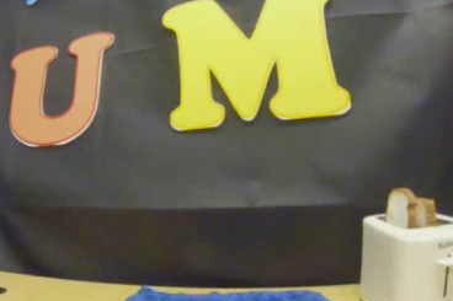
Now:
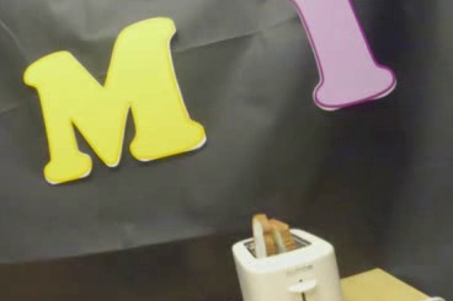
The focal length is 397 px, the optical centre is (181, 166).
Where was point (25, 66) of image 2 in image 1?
[164, 9]
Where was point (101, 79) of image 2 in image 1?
[247, 31]
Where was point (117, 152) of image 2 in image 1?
[255, 107]
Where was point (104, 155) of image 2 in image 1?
[239, 107]
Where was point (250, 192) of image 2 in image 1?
[387, 167]
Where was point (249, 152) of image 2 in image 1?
[392, 127]
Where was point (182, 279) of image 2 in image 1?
[302, 248]
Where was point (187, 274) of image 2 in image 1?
[308, 243]
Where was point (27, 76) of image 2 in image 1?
[166, 19]
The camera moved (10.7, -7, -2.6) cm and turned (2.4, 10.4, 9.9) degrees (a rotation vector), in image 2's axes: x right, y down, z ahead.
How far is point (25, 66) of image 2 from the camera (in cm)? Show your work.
Match in image 1: (164, 9)
Lens distortion: too large to triangulate
Depth ~ 81.9 cm
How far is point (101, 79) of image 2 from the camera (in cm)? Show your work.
Match in image 1: (247, 31)
Lens distortion: too large to triangulate
Depth ~ 76.4 cm
